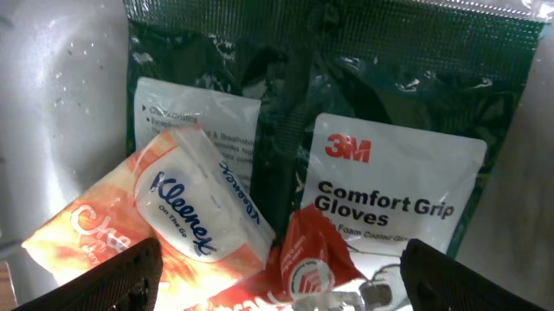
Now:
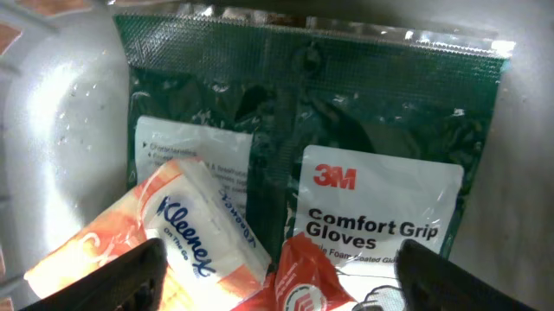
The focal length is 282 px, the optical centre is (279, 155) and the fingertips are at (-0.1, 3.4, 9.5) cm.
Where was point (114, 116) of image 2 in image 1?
[114, 77]
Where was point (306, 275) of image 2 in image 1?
[314, 249]
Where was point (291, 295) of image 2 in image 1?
[297, 269]
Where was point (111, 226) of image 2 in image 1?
[105, 199]
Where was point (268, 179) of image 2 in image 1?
[276, 148]
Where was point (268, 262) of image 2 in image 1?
[272, 238]
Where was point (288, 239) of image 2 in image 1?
[295, 212]
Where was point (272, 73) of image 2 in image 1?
[285, 33]
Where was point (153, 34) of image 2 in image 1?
out of view
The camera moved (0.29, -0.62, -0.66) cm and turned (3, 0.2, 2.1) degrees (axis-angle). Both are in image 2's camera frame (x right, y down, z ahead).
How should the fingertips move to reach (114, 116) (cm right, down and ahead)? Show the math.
Same point in image 1: (114, 77)
Lens distortion: small
Without the rotation = (114, 77) rotated by (-3, -0.2, -2.1) degrees = (112, 99)
Shift in y = 99 - 116 = -17 px
Pixels from centre = 99 - 155 = -56 px
Depth = (focal length * move down - pixels from centre * move ahead) / shift = (282 * (-0.62) - (-56) * (-0.66)) / (-17) = (-174.84 - 36.96) / (-17) = -211.8 / (-17) = 12.5 cm
Right of the camera = (x - centre x) * depth / focal length = (114 - 279) * 12.5 / 282 = -7.3 cm
Down from the camera = (y - centre y) * depth / focal length = (116 - 155) * 12.5 / 282 = -1.7 cm
Offset = (right, down, depth) - fingertips = (-7.3, -1.7, 12.5) - (-0.1, 3.4, 9.5) = (-7.2, -5.1, 3.0) cm
If I closed now, would that point be between the fingertips? no
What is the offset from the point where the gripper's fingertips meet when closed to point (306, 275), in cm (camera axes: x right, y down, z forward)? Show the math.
Same point in image 1: (314, 249)
Lens distortion: small
Without the rotation = (314, 249) rotated by (-3, -0.2, -2.1) degrees = (317, 264)
Shift in x = 317 - 306 = 11 px
Pixels from centre = 317 - 279 = 38 px
Depth = (focal length * move right - pixels from centre * move ahead) / shift = (282 * 0.29 - 38 * (-0.66)) / 11 = (81.78 - (-25.08)) / 11 = 106.86 / 11 = 9.7 cm
Right of the camera = (x - centre x) * depth / focal length = (306 - 279) * 9.7 / 282 = 0.9 cm
Down from the camera = (y - centre y) * depth / focal length = (275 - 155) * 9.7 / 282 = 4.1 cm
Offset = (right, down, depth) - fingertips = (0.9, 4.1, 9.7) - (-0.1, 3.4, 9.5) = (1.0, 0.7, 0.2) cm
If I closed now, would that point be between the fingertips? yes
